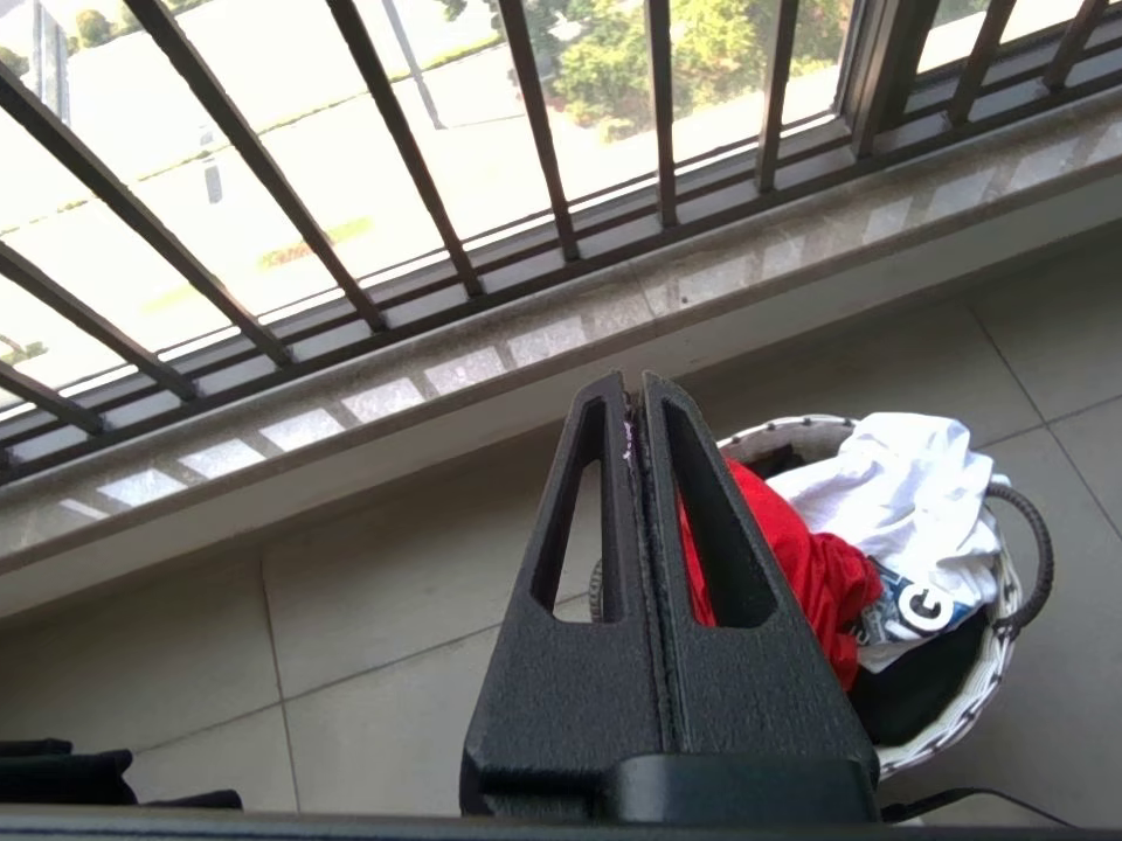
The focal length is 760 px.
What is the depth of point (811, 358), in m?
1.25
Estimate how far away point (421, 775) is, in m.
1.11
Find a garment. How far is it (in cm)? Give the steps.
Pixel: (892, 494)
Endpoints: (855, 425), (958, 625)
Span in the image = √((958 − 855)² + (625 − 425)²) = 225 px
Actual span ≈ 22.1 cm
Distance = focal length × actual span ÷ span in the image = 760 × 22.1 ÷ 225 = 74.6 cm
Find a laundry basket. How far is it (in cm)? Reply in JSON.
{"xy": [814, 433], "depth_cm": 84.4}
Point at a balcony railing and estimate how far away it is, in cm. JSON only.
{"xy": [913, 106], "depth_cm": 93.1}
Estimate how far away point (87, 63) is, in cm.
62.3
